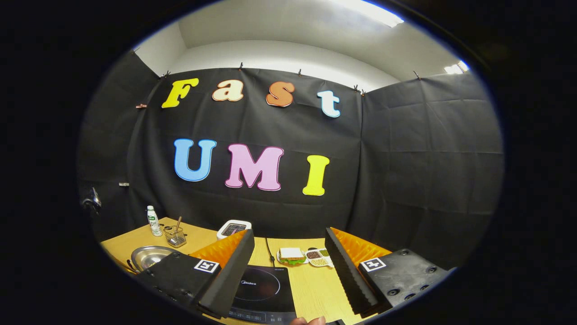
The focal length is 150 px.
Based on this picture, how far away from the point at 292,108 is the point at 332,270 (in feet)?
3.84

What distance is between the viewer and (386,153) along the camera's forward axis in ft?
3.01

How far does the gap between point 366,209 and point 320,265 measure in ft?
2.23

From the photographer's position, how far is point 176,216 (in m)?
0.81

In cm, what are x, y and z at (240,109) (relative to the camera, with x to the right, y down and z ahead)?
(-35.4, -47.3, 96.1)

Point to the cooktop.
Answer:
(261, 290)

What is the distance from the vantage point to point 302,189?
101.0cm

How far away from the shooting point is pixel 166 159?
2.558ft

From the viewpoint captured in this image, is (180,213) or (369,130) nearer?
(180,213)

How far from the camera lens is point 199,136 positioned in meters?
0.87

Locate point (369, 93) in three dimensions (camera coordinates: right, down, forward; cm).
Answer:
(80.2, -81.9, 111.2)

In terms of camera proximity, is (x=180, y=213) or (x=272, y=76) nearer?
(x=180, y=213)

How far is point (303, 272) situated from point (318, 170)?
76.5 cm

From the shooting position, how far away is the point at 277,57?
1097mm

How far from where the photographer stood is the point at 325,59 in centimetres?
125.4

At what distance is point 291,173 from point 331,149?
14.58 inches

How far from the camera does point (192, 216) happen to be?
851 mm
